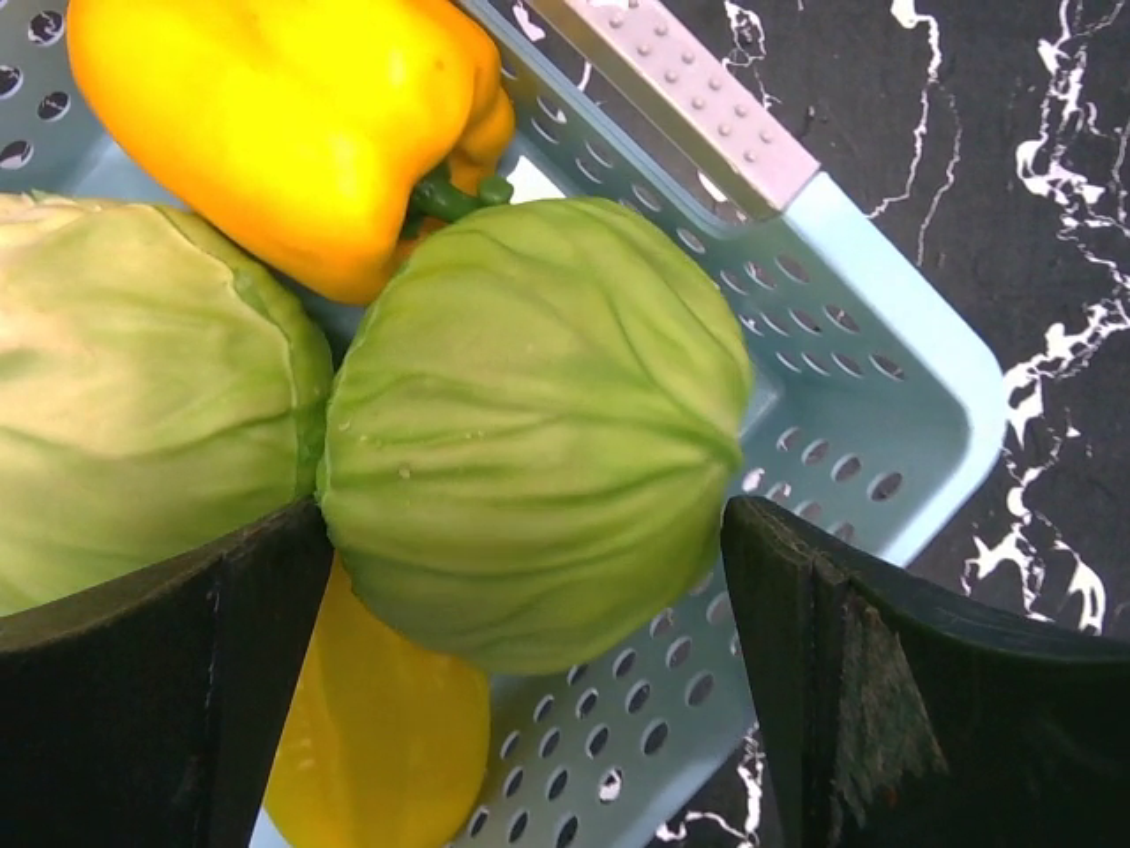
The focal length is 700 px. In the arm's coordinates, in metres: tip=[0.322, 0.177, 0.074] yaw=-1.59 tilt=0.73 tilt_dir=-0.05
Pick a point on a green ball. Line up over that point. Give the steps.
Green ball: pixel (532, 460)
Spot straight below the gripper: (528, 508)
Offset right in the image ~ 0.001 m
Offset up in the image ~ 0.018 m
Image right, in the arm's axes = (cos(yaw), sin(yaw)) = (cos(-1.59), sin(-1.59)) = (-0.019, -1.000)
Image up, in the arm's axes = (-sin(yaw), cos(yaw)) = (1.000, -0.019)
Move = offset right * image right + offset up * image up = 0.001 * (-0.019, -1.000) + 0.018 * (1.000, -0.019) = (0.018, -0.001) m
Goal = tip + move = (0.322, 0.177) + (0.018, -0.001) = (0.340, 0.176) m
Distance to move = sqrt(0.018**2 + (-0.001)**2) = 0.018 m
Lined up already (within 0.02 m)? 0.018 < 0.02, so yes
